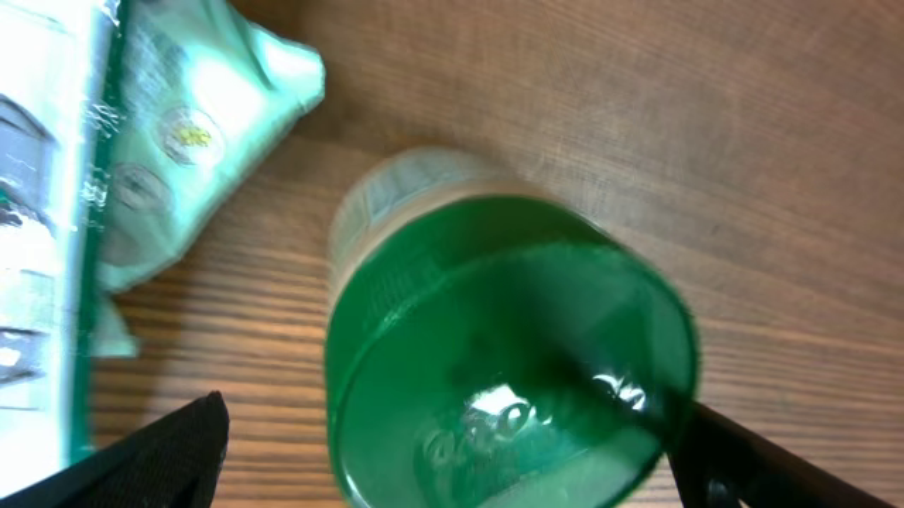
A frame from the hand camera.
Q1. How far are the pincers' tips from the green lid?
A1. approximately 32 millimetres

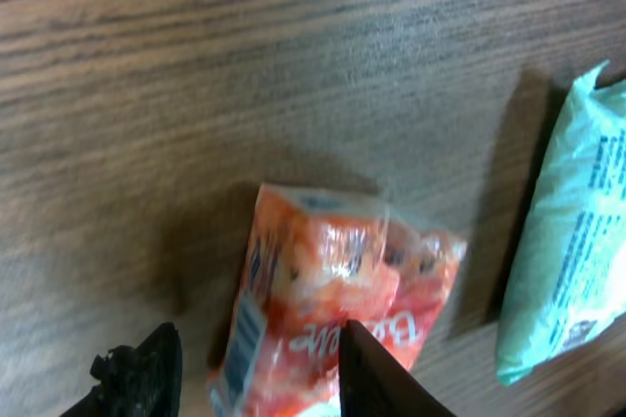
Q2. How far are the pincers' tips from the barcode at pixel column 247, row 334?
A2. approximately 4 millimetres

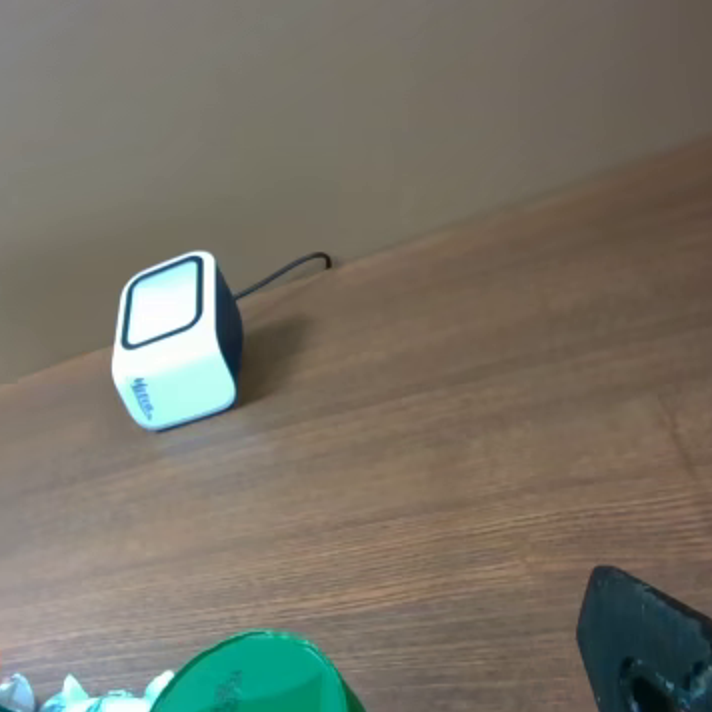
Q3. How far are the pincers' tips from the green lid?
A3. approximately 110 millimetres

